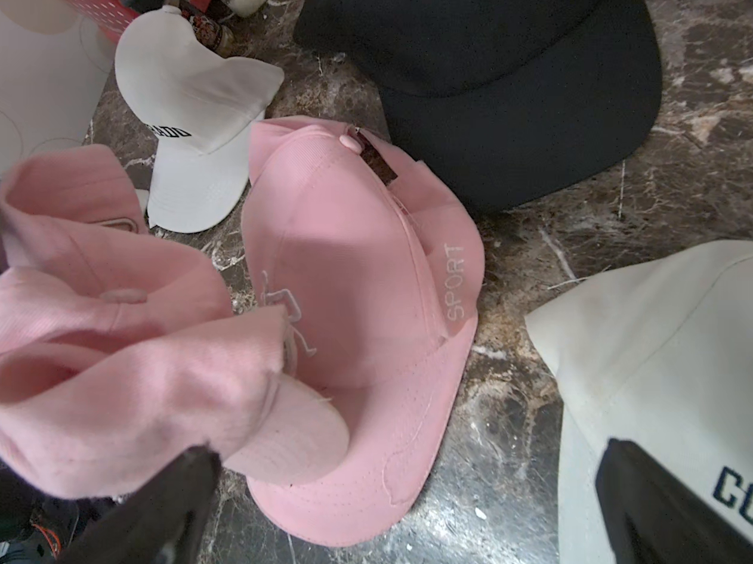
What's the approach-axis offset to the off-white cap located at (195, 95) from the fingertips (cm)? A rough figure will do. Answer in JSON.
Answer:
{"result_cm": 29}
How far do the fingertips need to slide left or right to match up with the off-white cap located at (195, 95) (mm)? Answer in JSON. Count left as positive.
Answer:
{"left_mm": 184}
